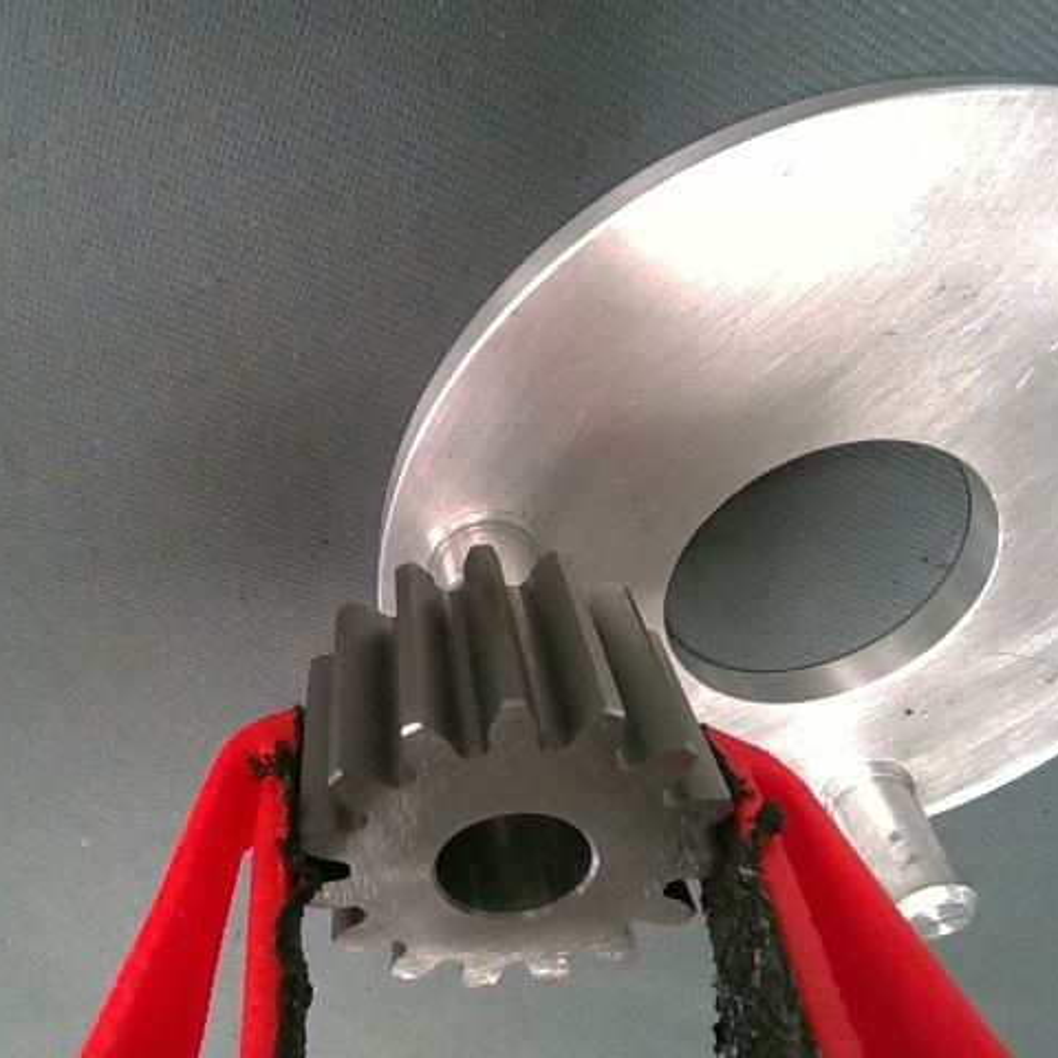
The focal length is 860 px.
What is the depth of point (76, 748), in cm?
14.9
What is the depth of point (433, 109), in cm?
9.5
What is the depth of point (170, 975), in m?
0.063
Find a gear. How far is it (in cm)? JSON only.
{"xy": [514, 787], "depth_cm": 7.4}
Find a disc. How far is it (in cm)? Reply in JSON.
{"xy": [871, 263], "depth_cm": 10.2}
